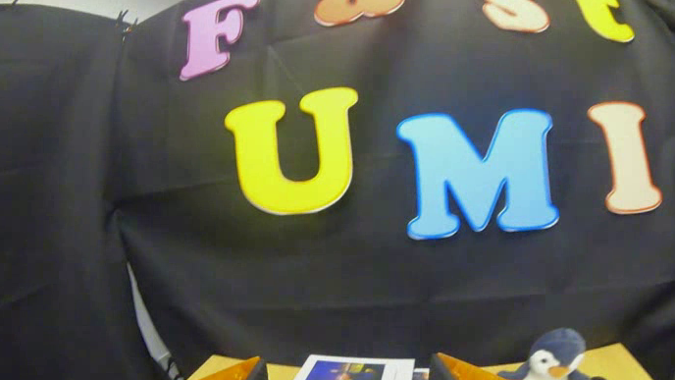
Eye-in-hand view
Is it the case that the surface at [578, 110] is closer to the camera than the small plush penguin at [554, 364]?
no

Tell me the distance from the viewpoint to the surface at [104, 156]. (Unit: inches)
33.1in from the camera.

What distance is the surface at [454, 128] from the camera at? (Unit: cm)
It's about 66.7cm away.

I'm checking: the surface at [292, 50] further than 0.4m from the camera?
yes

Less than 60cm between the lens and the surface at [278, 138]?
no

